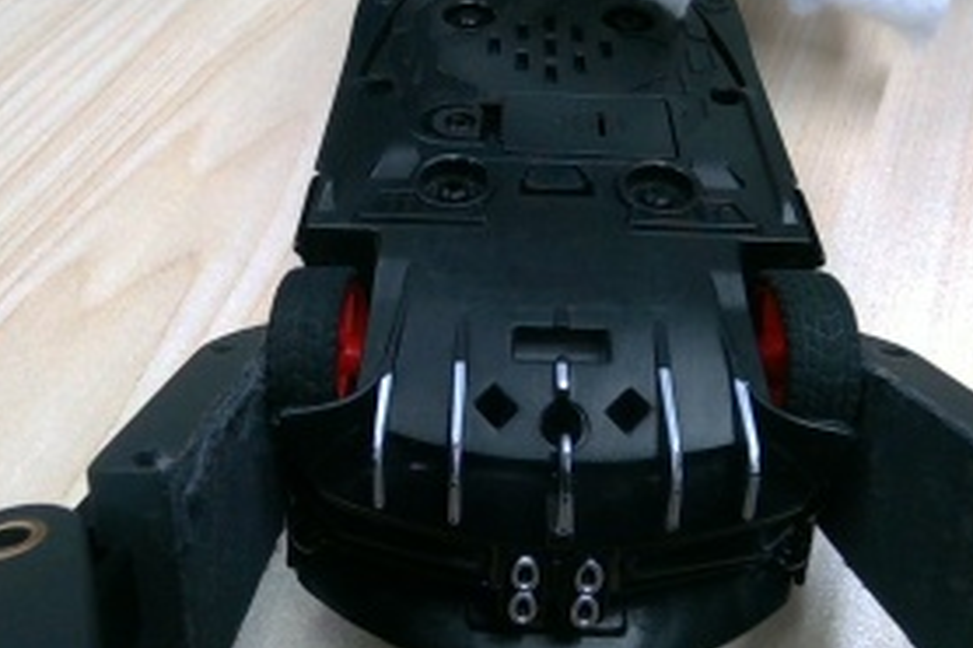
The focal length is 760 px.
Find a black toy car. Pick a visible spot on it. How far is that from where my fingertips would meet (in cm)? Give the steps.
Where the fingertips would meet: pixel (544, 372), depth ≈ 11.4 cm
Black toy car: pixel (565, 341), depth ≈ 7.7 cm
Ahead = object depth - fingertip depth = 7.7 - 11.4 = -3.7 cm
Right of the fingertips ≈ -0.1 cm
Down from the fingertips ≈ -0.6 cm
Distance = √(ahead² + right² + down²) = √((-3.7)² + (-0.1)² + (-0.6)²) = 3.7 cm
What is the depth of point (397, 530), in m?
0.077
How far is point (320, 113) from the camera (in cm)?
16.9
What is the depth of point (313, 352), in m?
0.077
